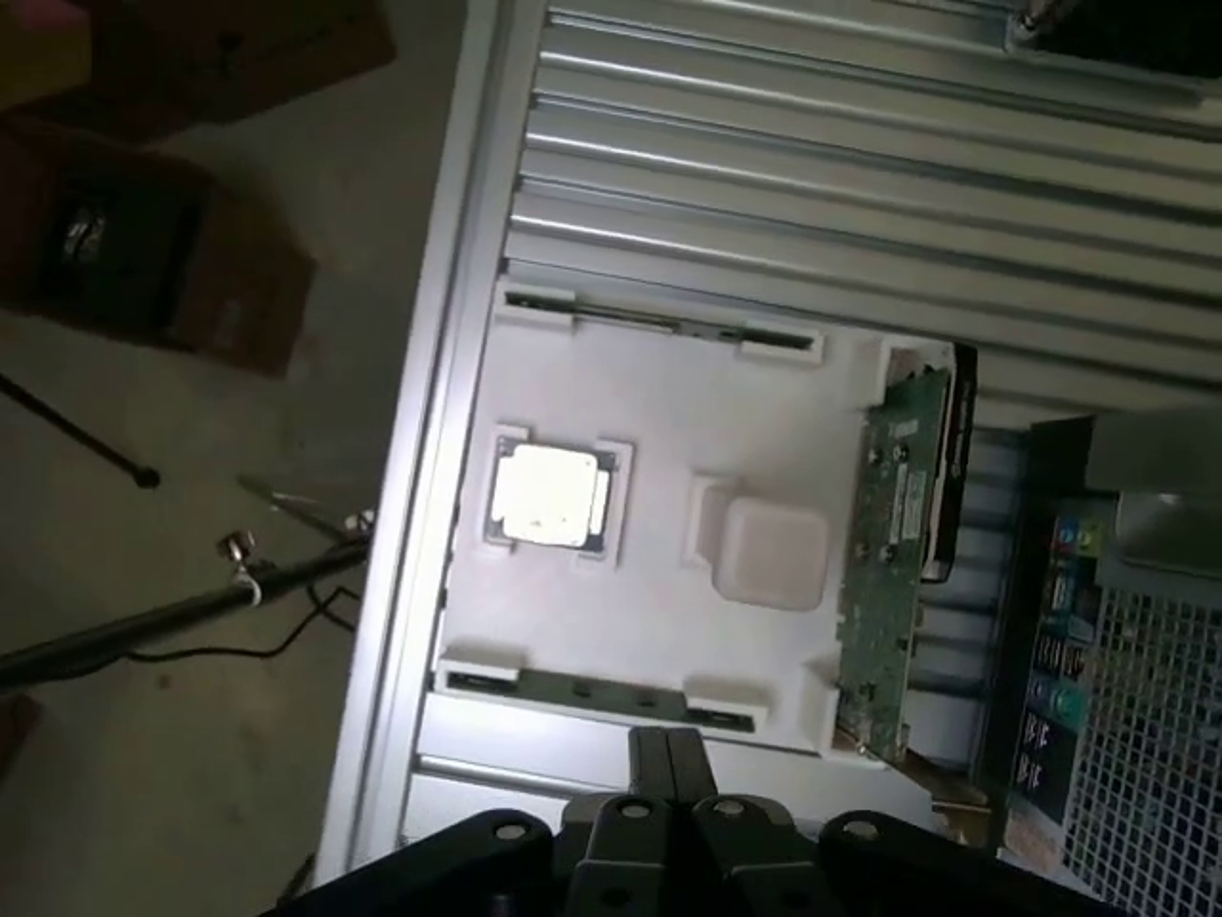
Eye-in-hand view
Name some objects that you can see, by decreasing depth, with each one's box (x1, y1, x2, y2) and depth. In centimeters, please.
1. black tripod: [0, 374, 160, 489], 122.6 cm
2. cardboard box: [130, 0, 395, 122], 112.2 cm
3. cardboard box: [168, 187, 315, 376], 103.7 cm
4. cardboard box: [0, 118, 214, 336], 98.9 cm
5. black tripod: [0, 535, 369, 695], 35.1 cm
6. white plastic tray: [439, 319, 861, 751], 34.6 cm
7. green circuit board: [838, 371, 951, 762], 30.0 cm

